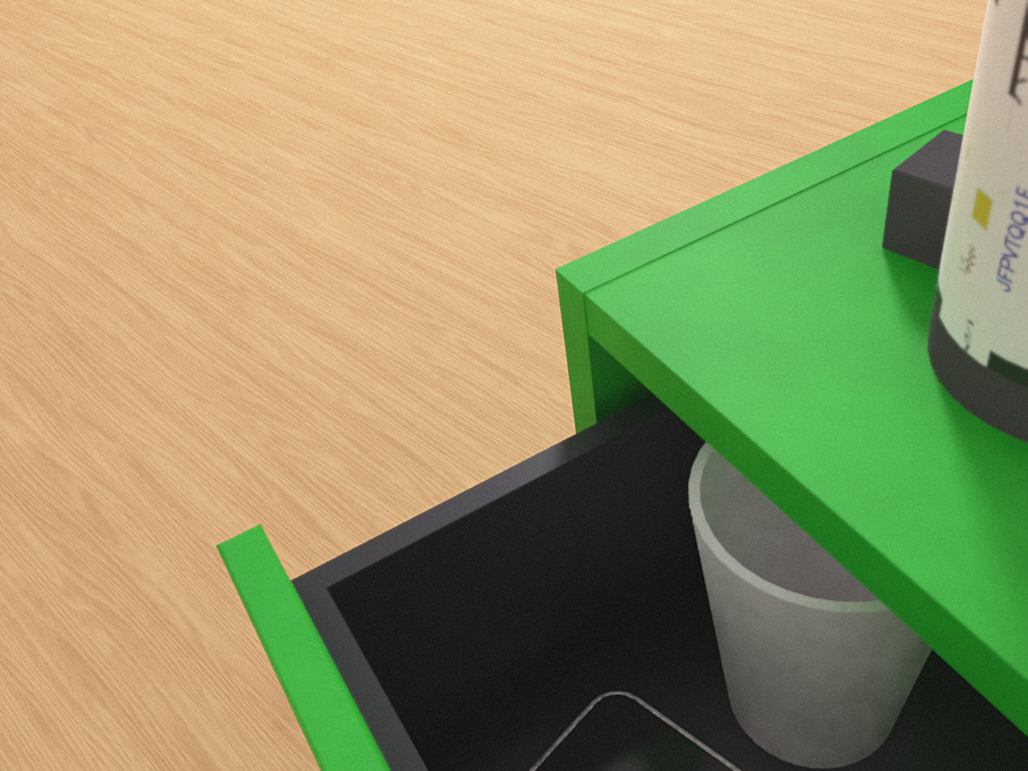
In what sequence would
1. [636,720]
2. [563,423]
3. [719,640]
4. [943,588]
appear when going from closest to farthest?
[943,588], [719,640], [636,720], [563,423]

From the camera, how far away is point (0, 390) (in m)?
0.772

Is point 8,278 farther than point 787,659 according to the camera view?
Yes

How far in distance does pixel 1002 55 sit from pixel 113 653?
544 millimetres

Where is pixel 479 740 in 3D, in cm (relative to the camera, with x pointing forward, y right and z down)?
(33.9, -1.1, 11.7)

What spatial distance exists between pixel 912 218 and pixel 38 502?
59.5 centimetres

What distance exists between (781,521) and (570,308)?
97mm

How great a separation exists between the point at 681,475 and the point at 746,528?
0.083 ft

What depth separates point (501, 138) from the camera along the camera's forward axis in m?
0.956

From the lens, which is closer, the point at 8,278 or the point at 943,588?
the point at 943,588

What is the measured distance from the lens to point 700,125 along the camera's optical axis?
0.927 metres

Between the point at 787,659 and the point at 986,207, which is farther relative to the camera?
the point at 787,659

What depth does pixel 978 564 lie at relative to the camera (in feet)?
0.668

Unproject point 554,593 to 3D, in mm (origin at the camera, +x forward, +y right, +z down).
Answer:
(325, 13, 65)

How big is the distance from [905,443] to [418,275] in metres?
0.612

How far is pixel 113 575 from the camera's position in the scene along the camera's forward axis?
0.622 metres

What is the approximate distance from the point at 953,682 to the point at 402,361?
1.552ft

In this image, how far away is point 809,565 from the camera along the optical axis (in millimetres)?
335

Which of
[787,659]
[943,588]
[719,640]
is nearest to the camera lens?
[943,588]

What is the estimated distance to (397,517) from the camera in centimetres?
62.7

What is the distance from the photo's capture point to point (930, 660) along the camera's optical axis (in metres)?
0.340

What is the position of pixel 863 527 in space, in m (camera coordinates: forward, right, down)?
(0.214, 0.072, 0.029)

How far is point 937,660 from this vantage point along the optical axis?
1.112 feet
